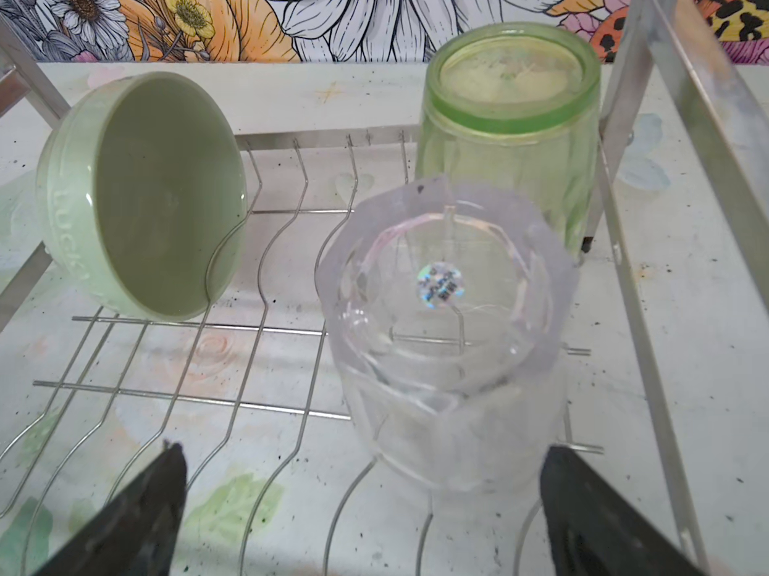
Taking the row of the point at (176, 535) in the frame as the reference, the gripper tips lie above it.
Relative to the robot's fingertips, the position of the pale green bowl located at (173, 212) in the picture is higher.
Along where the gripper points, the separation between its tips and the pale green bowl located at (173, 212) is 6.3 inches.
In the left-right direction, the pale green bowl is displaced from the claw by 4.3 inches to the left.
